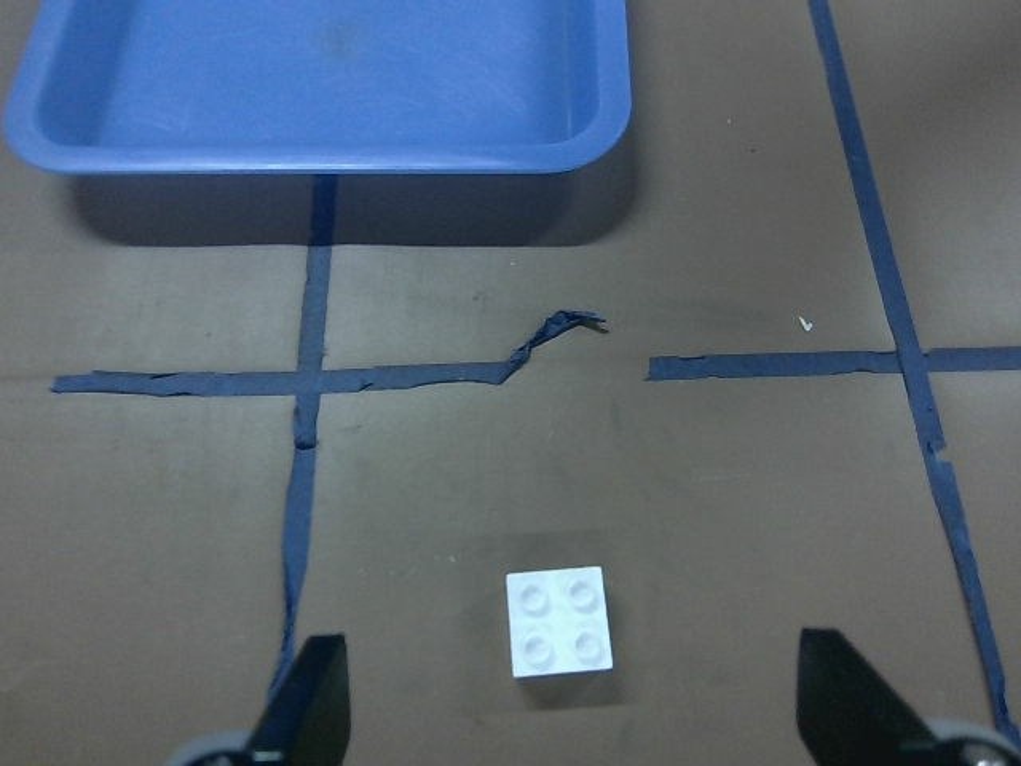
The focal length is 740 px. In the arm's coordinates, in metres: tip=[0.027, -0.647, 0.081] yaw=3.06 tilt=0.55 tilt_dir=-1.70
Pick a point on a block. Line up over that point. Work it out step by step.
Block: pixel (554, 605)
Spot straight below the gripper: (551, 679)
Error right in the image ≈ 0.001 m
Error up in the image ≈ 0.021 m
Image right, in the arm's axes = (cos(yaw), sin(yaw)) = (cos(3.06), sin(3.06)) = (-0.997, 0.082)
Image up, in the arm's axes = (-sin(yaw), cos(yaw)) = (-0.082, -0.997)
Move = error right × image right + error up × image up = 0.001 × (-0.997, 0.082) + 0.021 × (-0.082, -0.997) = (-0.003, -0.021) m
Goal = tip + move = (0.027, -0.647) + (-0.003, -0.021) = (0.024, -0.668) m
Length of the move = √((-0.003)² + (-0.021)²) = 0.021 m
Lined up before the move (within 0.02 m)? 0.021 ≥ 0.02, so no
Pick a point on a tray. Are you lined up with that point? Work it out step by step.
Tray: pixel (130, 86)
Spot straight below the gripper: (551, 679)
Error right in the image ≈ -0.186 m
Error up in the image ≈ 0.260 m
Image right, in the arm's axes = (cos(yaw), sin(yaw)) = (cos(3.06), sin(3.06)) = (-0.997, 0.082)
Image up, in the arm's axes = (-sin(yaw), cos(yaw)) = (-0.082, -0.997)
Move = error right × image right + error up × image up = -0.186 × (-0.997, 0.082) + 0.260 × (-0.082, -0.997) = (0.164, -0.274) m
Goal = tip + move = (0.027, -0.647) + (0.164, -0.274) = (0.191, -0.921) m
Length of the move = √(0.164² + (-0.274)²) = 0.319 m
Lined up (within 0.02 m)? 0.319 ≥ 0.02, so no
